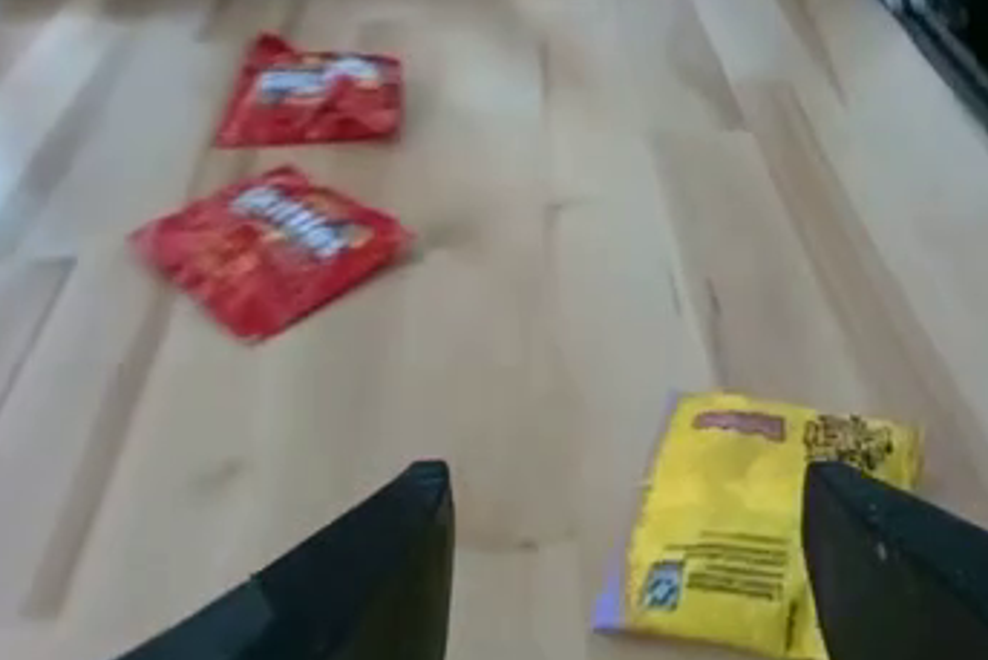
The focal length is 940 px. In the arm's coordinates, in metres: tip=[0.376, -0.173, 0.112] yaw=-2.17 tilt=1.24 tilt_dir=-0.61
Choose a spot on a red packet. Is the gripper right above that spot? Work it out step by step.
Red packet: pixel (312, 96)
Going straight down, the gripper lands: below the picture
Error right in the picture ≈ -0.113 m
Error up in the picture ≈ 0.310 m
Picture right, in the arm's axes = (cos(yaw), sin(yaw)) = (cos(-2.17), sin(-2.17)) = (-0.564, -0.826)
Picture up, in the arm's axes = (-sin(yaw), cos(yaw)) = (0.826, -0.564)
Move = error right · picture right + error up · picture up = -0.113 · (-0.564, -0.826) + 0.310 · (0.826, -0.564) = (0.320, -0.082) m
Goal = tip + move = (0.376, -0.173) + (0.320, -0.082) = (0.696, -0.255) m
Length of the move = √(0.320² + (-0.082)²) = 0.330 m
Lined up (within 0.02 m)? 0.330 ≥ 0.02, so no
